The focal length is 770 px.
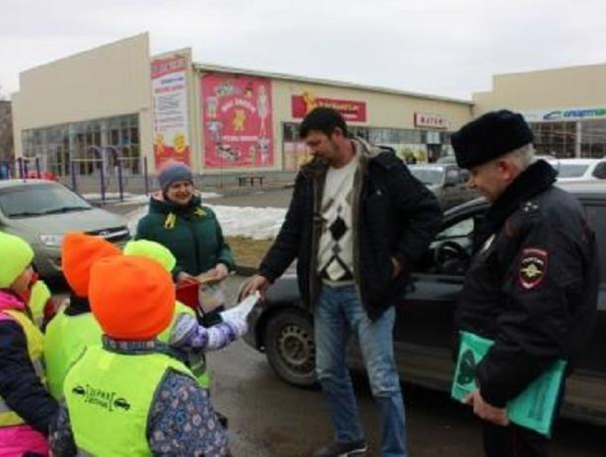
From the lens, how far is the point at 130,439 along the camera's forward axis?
6.59 ft

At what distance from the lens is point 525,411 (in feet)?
7.91

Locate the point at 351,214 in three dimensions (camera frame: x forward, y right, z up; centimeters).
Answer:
(381, 24, 7)

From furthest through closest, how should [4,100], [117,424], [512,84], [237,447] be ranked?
[4,100] > [512,84] > [237,447] > [117,424]

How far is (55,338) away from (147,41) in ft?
104

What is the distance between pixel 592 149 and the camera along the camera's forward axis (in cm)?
5012

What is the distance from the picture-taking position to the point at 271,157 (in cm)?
3425

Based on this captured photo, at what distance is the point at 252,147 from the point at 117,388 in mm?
31562

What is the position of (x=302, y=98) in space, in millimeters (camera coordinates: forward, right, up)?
(35719, -17, 6079)

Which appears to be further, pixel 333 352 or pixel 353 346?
pixel 353 346

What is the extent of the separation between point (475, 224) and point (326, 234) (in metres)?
1.19

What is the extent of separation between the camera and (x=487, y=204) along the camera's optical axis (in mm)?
4637

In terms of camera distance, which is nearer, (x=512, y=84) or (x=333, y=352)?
(x=333, y=352)

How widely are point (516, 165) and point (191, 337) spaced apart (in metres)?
1.44

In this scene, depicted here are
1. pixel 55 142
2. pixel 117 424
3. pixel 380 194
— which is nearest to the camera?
pixel 117 424

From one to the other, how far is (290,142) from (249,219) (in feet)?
62.4

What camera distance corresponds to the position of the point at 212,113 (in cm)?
3127

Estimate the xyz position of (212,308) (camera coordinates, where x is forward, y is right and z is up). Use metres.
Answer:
(4.32, -0.51, -0.45)

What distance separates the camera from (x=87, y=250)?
276 centimetres

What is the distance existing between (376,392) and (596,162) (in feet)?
43.4

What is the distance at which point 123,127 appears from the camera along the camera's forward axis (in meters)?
34.8

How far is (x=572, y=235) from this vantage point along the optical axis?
2.33 meters

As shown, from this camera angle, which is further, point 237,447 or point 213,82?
point 213,82
